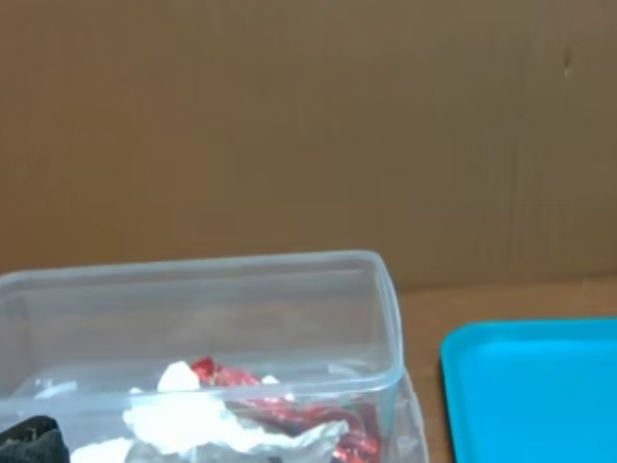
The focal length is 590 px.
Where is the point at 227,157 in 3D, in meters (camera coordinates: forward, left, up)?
(0.607, 0.080, 0.075)

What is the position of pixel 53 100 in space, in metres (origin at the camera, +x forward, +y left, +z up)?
(0.598, 0.248, 0.128)

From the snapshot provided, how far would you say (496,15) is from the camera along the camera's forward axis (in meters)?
0.55

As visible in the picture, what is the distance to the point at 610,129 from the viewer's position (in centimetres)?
57.9

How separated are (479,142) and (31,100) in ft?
1.46

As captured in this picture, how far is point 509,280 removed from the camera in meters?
0.64

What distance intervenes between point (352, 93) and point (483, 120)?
0.13 metres

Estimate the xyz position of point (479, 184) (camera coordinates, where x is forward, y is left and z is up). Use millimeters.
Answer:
(604, -179, 49)

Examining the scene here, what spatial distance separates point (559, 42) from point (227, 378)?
434 mm

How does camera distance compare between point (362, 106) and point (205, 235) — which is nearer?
point (362, 106)

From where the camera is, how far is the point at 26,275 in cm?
49.2

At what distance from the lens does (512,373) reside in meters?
0.48

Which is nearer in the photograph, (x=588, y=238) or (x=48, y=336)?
(x=48, y=336)

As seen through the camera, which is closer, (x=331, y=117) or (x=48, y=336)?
(x=48, y=336)

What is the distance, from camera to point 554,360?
19.21 inches

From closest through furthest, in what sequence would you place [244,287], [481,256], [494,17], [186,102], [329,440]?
[329,440], [244,287], [494,17], [186,102], [481,256]

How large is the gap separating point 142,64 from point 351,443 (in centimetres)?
41.5

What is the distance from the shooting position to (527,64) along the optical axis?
55.9cm

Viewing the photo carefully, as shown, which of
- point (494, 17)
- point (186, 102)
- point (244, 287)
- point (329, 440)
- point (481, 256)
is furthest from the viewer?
point (481, 256)

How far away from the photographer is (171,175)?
24.29 inches

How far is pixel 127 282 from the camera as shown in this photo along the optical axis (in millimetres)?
489

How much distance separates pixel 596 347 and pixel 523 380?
0.09 m

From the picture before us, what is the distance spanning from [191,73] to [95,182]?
0.15 metres
